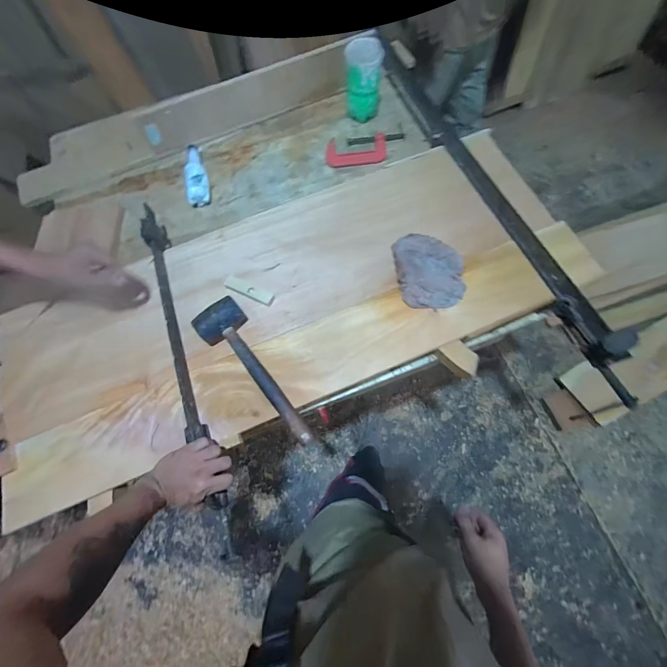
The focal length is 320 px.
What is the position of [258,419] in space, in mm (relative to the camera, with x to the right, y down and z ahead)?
(-143, 165, 616)

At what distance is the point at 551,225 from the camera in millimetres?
698

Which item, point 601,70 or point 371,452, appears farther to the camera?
point 601,70

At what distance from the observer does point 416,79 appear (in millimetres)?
1112

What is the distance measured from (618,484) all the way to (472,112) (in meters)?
1.61

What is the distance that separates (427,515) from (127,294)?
1.29 m

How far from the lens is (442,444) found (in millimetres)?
1347

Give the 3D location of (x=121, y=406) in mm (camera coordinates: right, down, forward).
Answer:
(-422, 146, 637)

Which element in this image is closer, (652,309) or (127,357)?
(127,357)

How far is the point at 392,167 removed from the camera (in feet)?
2.63

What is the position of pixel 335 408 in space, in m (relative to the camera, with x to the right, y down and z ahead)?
(0.010, 0.335, 1.424)

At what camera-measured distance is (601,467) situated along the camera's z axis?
1.30m

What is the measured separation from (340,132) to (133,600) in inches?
70.42

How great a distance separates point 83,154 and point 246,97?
1.576 ft

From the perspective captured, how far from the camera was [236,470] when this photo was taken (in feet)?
4.44

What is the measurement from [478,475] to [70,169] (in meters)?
1.73

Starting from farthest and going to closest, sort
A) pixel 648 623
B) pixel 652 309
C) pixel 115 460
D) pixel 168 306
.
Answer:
pixel 652 309
pixel 648 623
pixel 168 306
pixel 115 460

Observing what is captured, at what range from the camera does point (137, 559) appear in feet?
4.13

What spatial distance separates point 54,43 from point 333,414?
1.89 m

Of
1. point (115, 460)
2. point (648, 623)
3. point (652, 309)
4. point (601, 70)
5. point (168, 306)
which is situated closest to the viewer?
point (115, 460)

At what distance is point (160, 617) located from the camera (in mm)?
1196

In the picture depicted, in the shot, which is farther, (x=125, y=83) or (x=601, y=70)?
(x=601, y=70)

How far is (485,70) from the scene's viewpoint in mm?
1241
